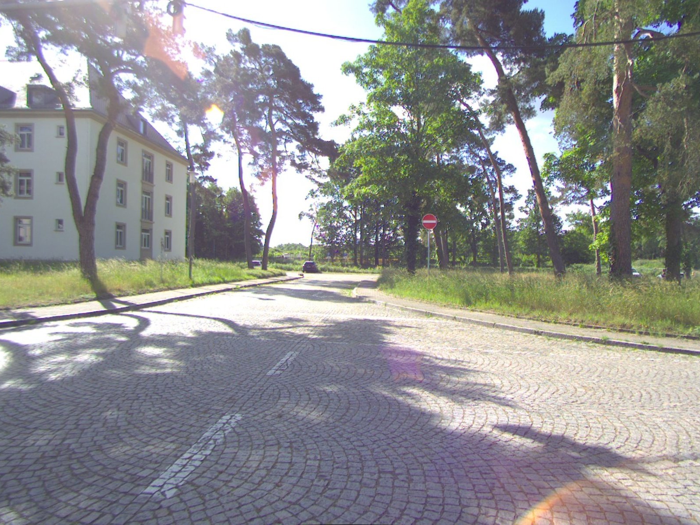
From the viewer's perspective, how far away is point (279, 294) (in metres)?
17.3

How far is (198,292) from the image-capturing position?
58.5 ft

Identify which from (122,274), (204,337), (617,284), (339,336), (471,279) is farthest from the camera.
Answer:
(122,274)

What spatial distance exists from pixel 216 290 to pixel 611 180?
15.7 metres

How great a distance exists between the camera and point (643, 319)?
10.3 meters

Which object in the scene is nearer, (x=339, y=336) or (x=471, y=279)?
(x=339, y=336)

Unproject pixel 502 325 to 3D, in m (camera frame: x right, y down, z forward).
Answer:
(3.88, 1.55, 10.98)

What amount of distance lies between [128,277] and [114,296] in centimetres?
334

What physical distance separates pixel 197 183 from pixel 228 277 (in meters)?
7.19

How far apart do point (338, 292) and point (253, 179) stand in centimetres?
2720

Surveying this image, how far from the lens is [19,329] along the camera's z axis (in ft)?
27.8

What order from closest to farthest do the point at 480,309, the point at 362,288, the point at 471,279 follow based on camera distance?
the point at 480,309, the point at 471,279, the point at 362,288

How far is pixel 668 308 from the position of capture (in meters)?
10.3

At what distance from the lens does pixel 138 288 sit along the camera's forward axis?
1653 centimetres

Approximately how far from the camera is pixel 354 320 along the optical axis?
34.4ft

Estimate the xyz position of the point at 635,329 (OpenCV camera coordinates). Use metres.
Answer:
(6.69, 1.51, 10.05)

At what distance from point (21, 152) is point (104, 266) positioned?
22.9m

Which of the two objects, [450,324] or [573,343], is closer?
[573,343]

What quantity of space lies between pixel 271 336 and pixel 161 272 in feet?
45.3

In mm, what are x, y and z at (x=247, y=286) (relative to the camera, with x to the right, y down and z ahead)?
(-5012, 1132, 21171)

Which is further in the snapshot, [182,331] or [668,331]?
[668,331]

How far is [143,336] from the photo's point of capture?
7.58 m

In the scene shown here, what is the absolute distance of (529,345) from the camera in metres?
8.23
